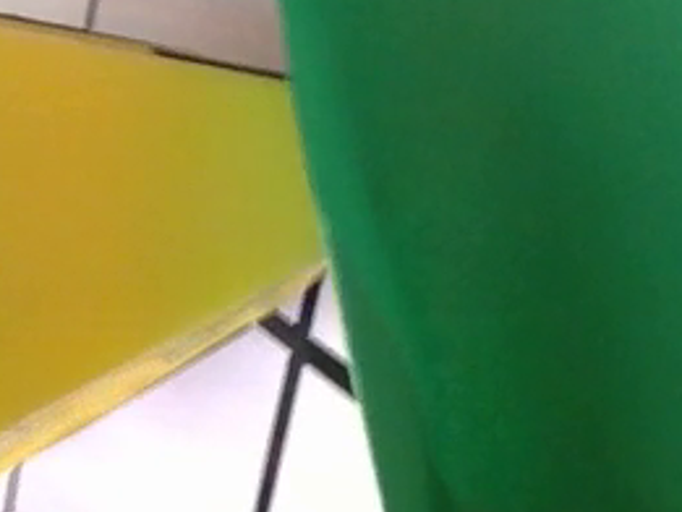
distance from the spot at (495, 173) to the spot at (573, 176)? Measure in cm. Roughly is fine. -> 1
What's the camera depth reading for the paper at (678, 97)? Measure in cm. Roughly is fine. -> 9
Can you tell how far the spot at (495, 173) is from the camera? Measure in cm. Roughly is fine. -> 11
Is the spot at (479, 58) nearer to the camera than the spot at (22, 489), or the other way round? -> spot at (479, 58)
How far into the scene is the spot at (401, 236), counting from the camera? Measure in cm. Roughly is fine. -> 11
Measure how far the paper at (678, 97) and the spot at (22, 489) are from each other. Measure in cm. Roughly is fine. -> 19
